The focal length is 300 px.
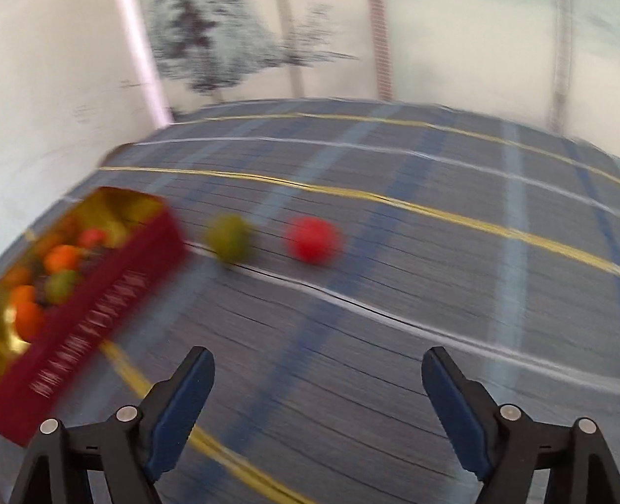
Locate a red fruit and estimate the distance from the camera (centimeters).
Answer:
(312, 239), 19.5 centimeters

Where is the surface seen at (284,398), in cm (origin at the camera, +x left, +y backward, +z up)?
(1.3, -13.8, -7.2)

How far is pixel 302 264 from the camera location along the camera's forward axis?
20.9cm

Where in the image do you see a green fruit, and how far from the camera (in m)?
(231, 239), 0.203 m

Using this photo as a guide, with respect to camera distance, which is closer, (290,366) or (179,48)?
(290,366)

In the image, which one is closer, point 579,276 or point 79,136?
point 579,276

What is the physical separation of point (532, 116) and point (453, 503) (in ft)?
2.806

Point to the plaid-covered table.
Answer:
(419, 353)

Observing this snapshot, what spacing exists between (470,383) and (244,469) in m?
0.106

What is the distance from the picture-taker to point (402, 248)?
205 mm

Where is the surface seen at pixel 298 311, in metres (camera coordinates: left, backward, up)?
(0.007, -0.179, -0.035)

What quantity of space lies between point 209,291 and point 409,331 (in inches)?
5.27

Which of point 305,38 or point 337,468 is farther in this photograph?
point 305,38

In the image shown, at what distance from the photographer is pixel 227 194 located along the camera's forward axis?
305mm

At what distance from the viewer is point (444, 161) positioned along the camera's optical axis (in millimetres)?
297

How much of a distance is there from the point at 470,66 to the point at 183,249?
0.793m

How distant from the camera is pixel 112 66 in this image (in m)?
1.257

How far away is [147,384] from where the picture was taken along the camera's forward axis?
151 millimetres

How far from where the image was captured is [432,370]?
0.308ft

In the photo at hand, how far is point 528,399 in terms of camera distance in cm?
11.0
